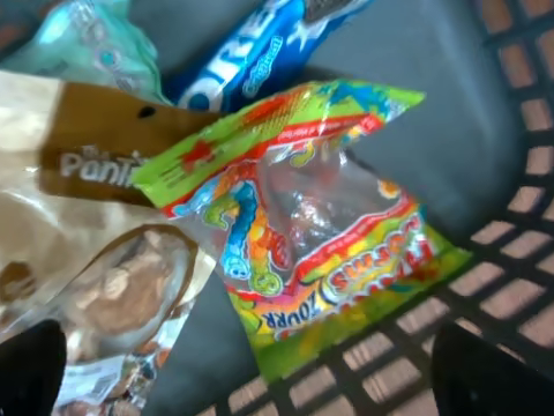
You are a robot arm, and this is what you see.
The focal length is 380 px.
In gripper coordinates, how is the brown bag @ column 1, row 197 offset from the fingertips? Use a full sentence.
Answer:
The arm brings its fingertips to the brown bag @ column 1, row 197 by translating the gripper 0.094 m left, 0.012 m up and 0.062 m forward.
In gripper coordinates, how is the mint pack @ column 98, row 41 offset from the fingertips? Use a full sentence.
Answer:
The arm brings its fingertips to the mint pack @ column 98, row 41 by translating the gripper 0.064 m left, 0.066 m up and 0.111 m forward.
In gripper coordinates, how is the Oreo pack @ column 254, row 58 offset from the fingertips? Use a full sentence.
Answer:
The arm brings its fingertips to the Oreo pack @ column 254, row 58 by translating the gripper 0.005 m right, 0.058 m up and 0.124 m forward.
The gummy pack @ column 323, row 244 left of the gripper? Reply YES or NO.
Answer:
NO.
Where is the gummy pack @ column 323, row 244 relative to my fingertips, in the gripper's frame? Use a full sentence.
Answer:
Move the gripper 0.043 m right, 0.033 m down and 0.101 m forward.
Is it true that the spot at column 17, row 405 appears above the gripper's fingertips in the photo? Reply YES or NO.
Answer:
NO.
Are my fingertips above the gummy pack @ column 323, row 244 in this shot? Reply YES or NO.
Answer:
NO.
